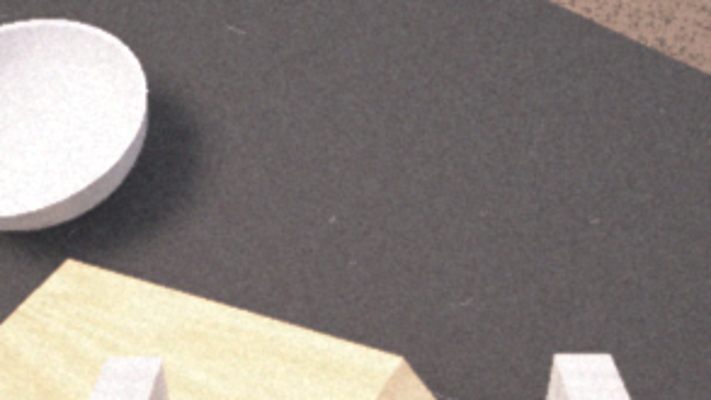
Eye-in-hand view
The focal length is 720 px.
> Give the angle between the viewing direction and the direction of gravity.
32°
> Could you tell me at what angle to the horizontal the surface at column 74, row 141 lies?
1°
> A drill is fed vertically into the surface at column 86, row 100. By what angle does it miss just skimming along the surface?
47°
